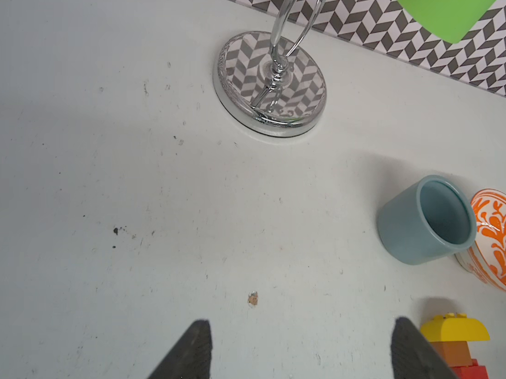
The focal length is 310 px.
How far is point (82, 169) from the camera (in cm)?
27.7
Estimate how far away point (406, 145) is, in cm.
44.8
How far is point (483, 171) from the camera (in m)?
0.486
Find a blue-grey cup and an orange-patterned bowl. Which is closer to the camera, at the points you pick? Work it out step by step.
Blue-grey cup: at (426, 223), depth ≈ 29.9 cm
Orange-patterned bowl: at (505, 258), depth ≈ 38.7 cm
Compare the depths: 29.9 < 38.7
Closer to the camera: blue-grey cup
